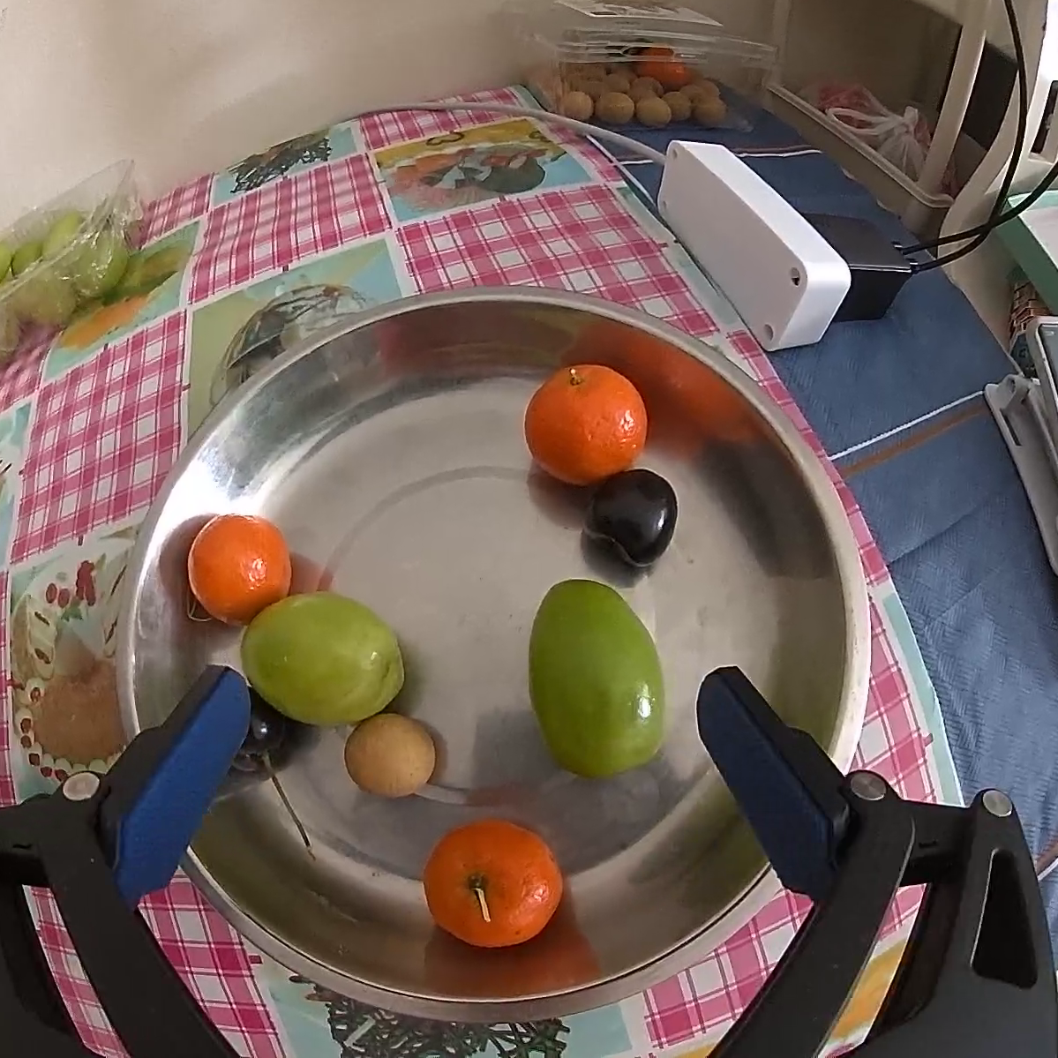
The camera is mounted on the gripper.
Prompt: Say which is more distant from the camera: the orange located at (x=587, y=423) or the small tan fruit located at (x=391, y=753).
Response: the orange

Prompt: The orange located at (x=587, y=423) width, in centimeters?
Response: ~4.1 cm

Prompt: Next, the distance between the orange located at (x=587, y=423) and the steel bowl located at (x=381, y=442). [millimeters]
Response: ~83 mm

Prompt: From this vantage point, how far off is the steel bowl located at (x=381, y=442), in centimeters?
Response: ~20.6 cm

